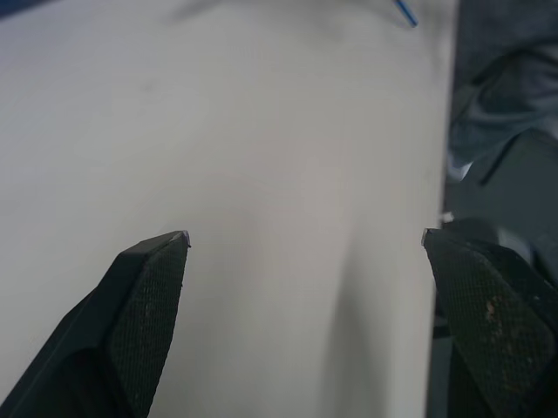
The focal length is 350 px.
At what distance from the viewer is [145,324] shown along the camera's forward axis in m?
0.07

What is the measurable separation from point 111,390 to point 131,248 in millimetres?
30

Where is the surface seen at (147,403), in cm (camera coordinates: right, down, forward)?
(-2.7, 4.0, 6.9)

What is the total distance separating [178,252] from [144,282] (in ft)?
0.08

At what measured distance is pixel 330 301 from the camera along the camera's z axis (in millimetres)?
127

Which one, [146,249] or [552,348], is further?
[146,249]

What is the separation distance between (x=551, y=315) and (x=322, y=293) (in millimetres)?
77

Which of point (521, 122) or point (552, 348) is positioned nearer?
point (552, 348)

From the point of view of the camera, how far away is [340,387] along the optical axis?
0.11 meters

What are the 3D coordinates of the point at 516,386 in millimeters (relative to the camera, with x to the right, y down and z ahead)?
(43, 32, 62)

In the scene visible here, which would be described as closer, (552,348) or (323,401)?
(552,348)

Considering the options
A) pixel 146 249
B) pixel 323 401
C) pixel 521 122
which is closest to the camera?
pixel 146 249

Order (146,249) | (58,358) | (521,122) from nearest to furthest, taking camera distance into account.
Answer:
(58,358) → (146,249) → (521,122)

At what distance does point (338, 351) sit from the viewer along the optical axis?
11.9 centimetres

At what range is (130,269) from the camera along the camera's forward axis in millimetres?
69

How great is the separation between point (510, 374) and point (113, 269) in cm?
7.9

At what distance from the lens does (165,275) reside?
0.268 ft

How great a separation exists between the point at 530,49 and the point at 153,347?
109.9 cm

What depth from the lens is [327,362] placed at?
0.378 ft

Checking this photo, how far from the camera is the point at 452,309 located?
0.08m

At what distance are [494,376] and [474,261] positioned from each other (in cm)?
2.3

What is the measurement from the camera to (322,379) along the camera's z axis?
112mm

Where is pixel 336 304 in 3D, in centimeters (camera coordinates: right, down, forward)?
(2.1, 3.5, 12.7)
